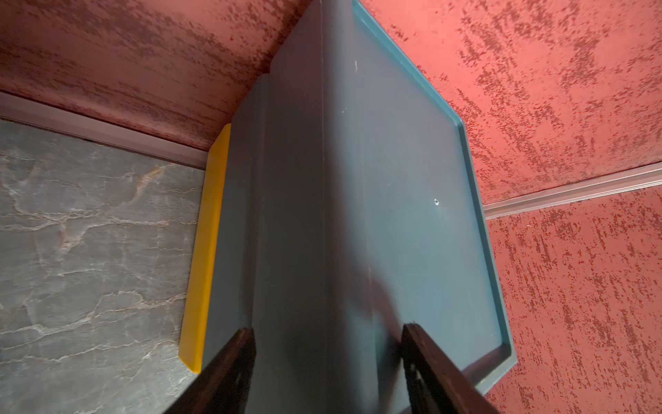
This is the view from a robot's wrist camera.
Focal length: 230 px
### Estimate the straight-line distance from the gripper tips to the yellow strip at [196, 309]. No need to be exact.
15cm

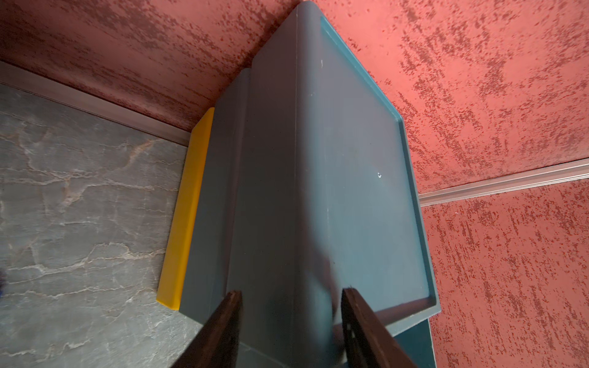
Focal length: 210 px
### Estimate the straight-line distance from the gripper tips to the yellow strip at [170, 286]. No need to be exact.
16cm

